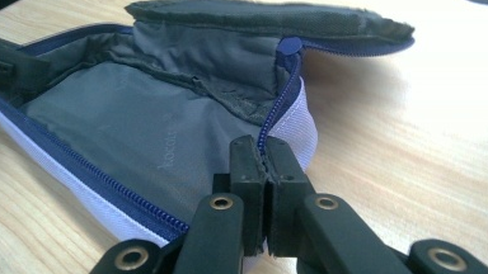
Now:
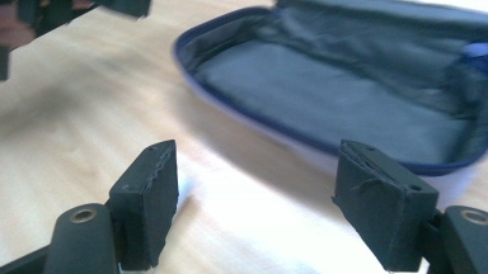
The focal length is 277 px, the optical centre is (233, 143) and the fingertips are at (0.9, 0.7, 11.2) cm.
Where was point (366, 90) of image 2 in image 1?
[199, 111]
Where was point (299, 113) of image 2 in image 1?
[124, 152]
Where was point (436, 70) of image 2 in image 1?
[262, 77]
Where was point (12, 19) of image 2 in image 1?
out of view
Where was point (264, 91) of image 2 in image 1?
[95, 125]
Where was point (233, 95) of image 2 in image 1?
[56, 137]
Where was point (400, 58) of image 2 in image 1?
[231, 66]
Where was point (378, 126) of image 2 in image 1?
[199, 158]
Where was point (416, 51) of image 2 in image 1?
[241, 55]
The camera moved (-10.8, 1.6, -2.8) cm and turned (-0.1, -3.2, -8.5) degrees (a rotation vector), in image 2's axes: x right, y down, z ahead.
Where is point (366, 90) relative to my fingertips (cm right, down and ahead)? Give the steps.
In image 1: (199, 111)
Lens distortion: small
Without the rotation = (199, 111) rotated by (0.1, 3.2, 8.5) degrees = (220, 107)
Parallax in x = 220 − 366 = -146 px
Pixels from centre = 220 − 233 = -13 px
Depth = (focal length × move right − pixels from centre × move ahead) ÷ parallax = (277 × (-10.8) − (-13) × (-2.8)) ÷ (-146) = (-2991.6 − 36.4) ÷ (-146) = -3028 ÷ (-146) = 20.7 cm
Right of the camera = (x − centre x) × depth ÷ focal length = (366 − 233) × 20.7 ÷ 277 = 9.9 cm
Down from the camera = (y − centre y) × depth ÷ focal length = (90 − 143) × 20.7 ÷ 277 = -4.0 cm
Offset = (right, down, depth) − fingertips = (9.9, -4.0, 20.7) − (0.9, 0.7, 11.2) = (9.0, -4.7, 9.5) cm
Would closing now pinch that exact spot? no
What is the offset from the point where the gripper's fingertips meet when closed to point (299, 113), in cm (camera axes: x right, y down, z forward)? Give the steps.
In image 1: (124, 152)
Lens distortion: small
Without the rotation = (124, 152) rotated by (0.1, 3.2, 8.5) degrees = (141, 137)
Parallax in x = 141 − 299 = -158 px
Pixels from centre = 141 − 233 = -92 px
Depth = (focal length × move right − pixels from centre × move ahead) ÷ parallax = (277 × (-10.8) − (-92) × (-2.8)) ÷ (-158) = (-2991.6 − 257.6) ÷ (-158) = -3249.2 ÷ (-158) = 20.6 cm
Right of the camera = (x − centre x) × depth ÷ focal length = (299 − 233) × 20.6 ÷ 277 = 4.9 cm
Down from the camera = (y − centre y) × depth ÷ focal length = (113 − 143) × 20.6 ÷ 277 = -2.2 cm
Offset = (right, down, depth) − fingertips = (4.9, -2.2, 20.6) − (0.9, 0.7, 11.2) = (4.0, -2.9, 9.4) cm
Would closing now pinch that exact spot? no
